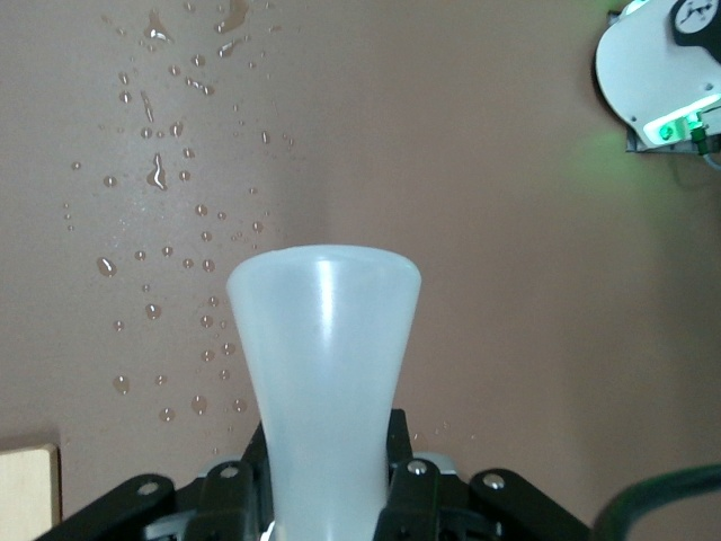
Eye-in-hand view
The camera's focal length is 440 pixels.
Work out which of the point at (x=669, y=156) and the point at (x=584, y=379) is closer to the camera.
(A) the point at (x=584, y=379) (B) the point at (x=669, y=156)
-> A
The point at (x=607, y=147) vs the sauce bottle near (x=326, y=371): how much deeper into the scene is the first?
(A) 40.3 cm (B) 65.8 cm
-> A
Along the viewing direction, how far away is the point at (x=284, y=228)?
(A) 75.9 cm (B) 40.3 cm
-> B
What's the spatial distance between the sauce bottle near (x=326, y=371) and the point at (x=202, y=125)?
(A) 16.8 cm (B) 33.6 cm
-> B
Estimate the real-world distance between the point at (x=158, y=118) and the point at (x=584, y=379).
(A) 101.2 cm (B) 201.5 cm (C) 25.5 cm (D) 50.8 cm
-> D
